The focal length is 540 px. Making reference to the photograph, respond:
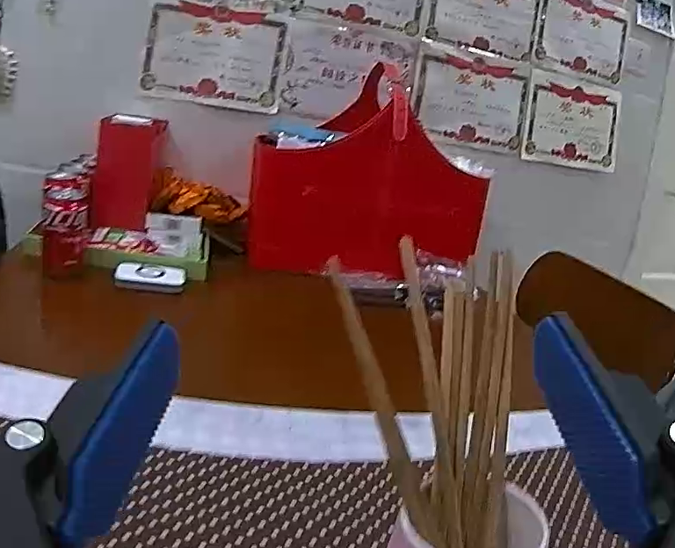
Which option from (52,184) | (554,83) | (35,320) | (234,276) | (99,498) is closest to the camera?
(99,498)

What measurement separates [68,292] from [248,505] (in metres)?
0.417

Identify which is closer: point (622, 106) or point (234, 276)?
point (234, 276)

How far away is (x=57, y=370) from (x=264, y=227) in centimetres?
47.4

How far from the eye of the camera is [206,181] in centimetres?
102.7

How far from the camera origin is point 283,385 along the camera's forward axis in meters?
0.563

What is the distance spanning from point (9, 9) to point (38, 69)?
0.145m

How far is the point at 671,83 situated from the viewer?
3.880 feet

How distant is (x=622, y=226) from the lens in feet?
4.223

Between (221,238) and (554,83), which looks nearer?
(221,238)

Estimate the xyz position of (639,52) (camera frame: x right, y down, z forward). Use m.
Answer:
(0.770, -0.534, 1.130)

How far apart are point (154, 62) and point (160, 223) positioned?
1.041ft

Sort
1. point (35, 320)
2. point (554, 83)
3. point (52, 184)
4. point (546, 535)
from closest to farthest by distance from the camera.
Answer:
point (546, 535)
point (35, 320)
point (52, 184)
point (554, 83)

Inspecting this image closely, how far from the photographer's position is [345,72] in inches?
39.87

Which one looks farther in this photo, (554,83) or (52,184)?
(554,83)

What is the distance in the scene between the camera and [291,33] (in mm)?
965

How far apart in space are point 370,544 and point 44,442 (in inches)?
13.50

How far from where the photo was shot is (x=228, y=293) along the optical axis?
77.5cm

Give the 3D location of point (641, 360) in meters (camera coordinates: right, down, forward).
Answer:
(0.485, 0.158, 0.773)

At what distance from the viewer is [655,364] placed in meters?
0.736

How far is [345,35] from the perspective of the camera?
0.987 meters

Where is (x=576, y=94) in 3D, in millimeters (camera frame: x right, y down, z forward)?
(564, -407, 1132)

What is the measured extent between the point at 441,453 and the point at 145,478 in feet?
0.762
